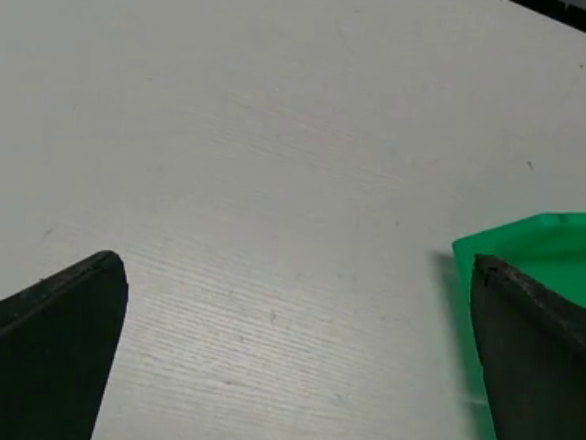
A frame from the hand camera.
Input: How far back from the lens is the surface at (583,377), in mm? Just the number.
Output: 84
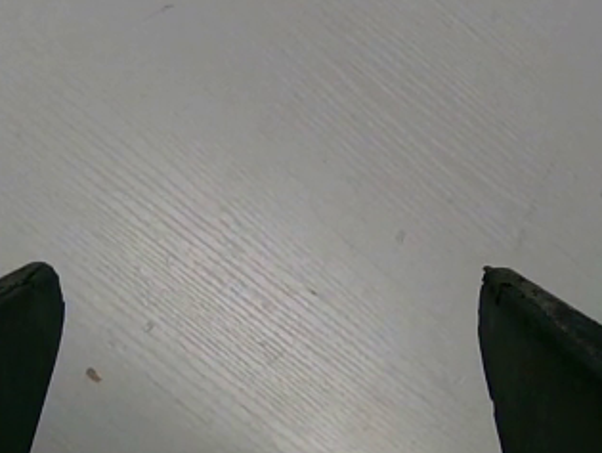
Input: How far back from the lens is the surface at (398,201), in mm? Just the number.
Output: 364
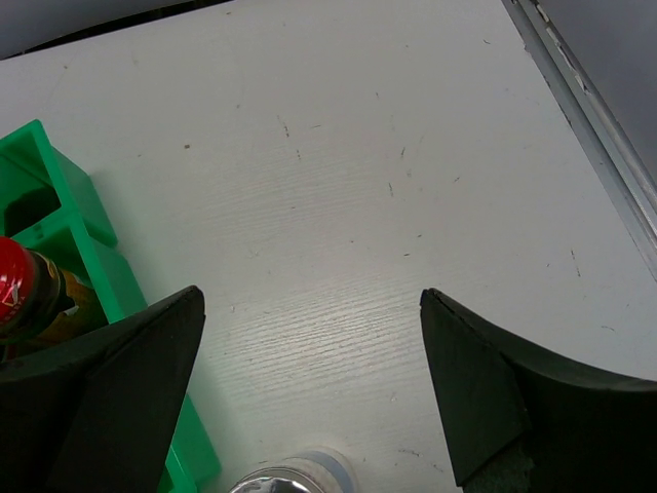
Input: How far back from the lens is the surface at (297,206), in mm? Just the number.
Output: 397
